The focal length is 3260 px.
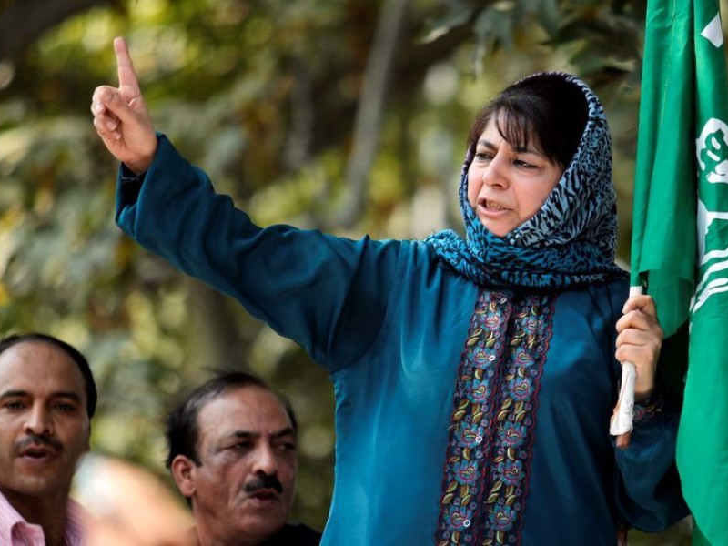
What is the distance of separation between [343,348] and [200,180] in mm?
447

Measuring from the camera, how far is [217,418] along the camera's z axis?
876 cm

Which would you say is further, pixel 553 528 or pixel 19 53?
pixel 19 53

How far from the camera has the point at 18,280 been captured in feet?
44.0

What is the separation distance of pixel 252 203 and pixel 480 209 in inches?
374

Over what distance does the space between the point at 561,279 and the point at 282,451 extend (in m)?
2.40

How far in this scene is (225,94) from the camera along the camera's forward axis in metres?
14.8

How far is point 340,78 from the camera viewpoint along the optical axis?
15.9 meters

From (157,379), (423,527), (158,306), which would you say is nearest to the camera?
(423,527)

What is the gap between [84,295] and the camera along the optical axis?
13632 millimetres

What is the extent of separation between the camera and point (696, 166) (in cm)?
657

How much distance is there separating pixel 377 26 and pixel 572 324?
9316 millimetres

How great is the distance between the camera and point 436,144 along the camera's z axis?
1545cm

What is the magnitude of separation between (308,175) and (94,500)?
11.8 m

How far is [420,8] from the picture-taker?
15571mm

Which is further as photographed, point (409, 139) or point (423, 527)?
point (409, 139)

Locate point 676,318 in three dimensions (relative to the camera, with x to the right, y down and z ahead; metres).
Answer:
(0.60, 0.09, 6.31)

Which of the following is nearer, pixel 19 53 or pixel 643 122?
pixel 643 122

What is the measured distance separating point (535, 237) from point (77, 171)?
8059mm

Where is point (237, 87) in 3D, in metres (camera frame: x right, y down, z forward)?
(-0.57, -0.83, 14.66)

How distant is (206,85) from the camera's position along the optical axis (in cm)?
1523

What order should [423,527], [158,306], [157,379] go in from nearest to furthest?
[423,527] < [157,379] < [158,306]

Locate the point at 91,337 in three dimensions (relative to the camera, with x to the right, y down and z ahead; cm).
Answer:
(-114, 27, 1367)
